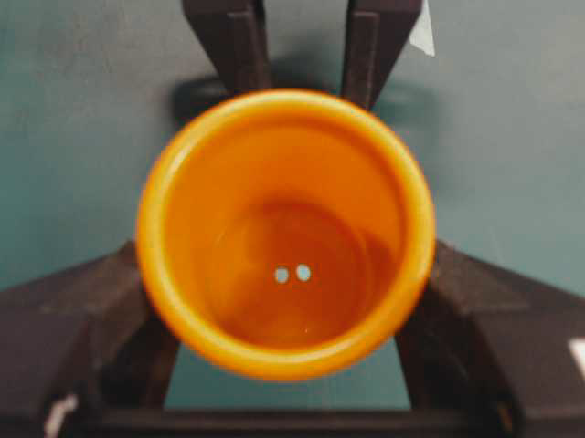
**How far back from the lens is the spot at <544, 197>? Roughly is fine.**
Measured from the camera, the spot at <544, 197> is 26 centimetres away.

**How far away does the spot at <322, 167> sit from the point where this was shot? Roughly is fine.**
From the viewpoint of this photo, the spot at <322, 167> is 13 centimetres away.

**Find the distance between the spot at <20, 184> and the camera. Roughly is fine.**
Seen from the camera, the spot at <20, 184> lies at a depth of 27 centimetres.

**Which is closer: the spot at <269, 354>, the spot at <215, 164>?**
Of the spot at <269, 354> and the spot at <215, 164>, the camera is closer to the spot at <269, 354>.

